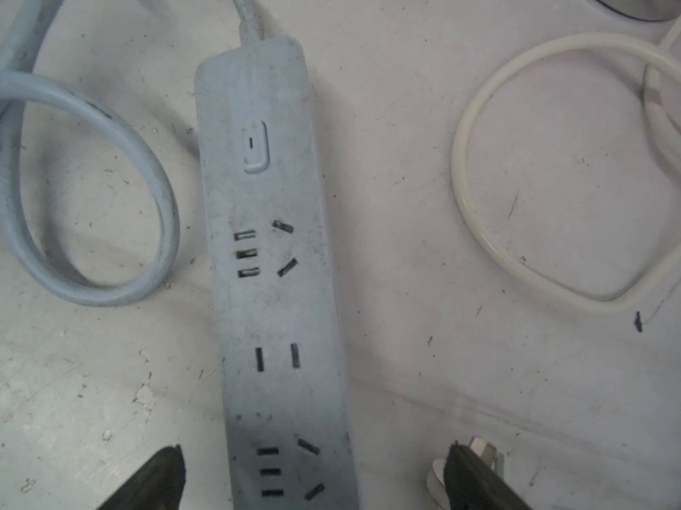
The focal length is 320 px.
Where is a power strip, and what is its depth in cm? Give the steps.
Location: (279, 338)
Edge pixels: (215, 311), (335, 300)
Span in pixels = √((335 - 215)² + (311 - 300)²) = 121 px
Real span ≈ 4.2 cm
Depth = focal length · real span / span in pixels = 320 · 4.2 / 121 = 11.1 cm
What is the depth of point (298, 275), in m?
0.110
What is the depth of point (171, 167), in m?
0.141
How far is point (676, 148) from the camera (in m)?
0.187
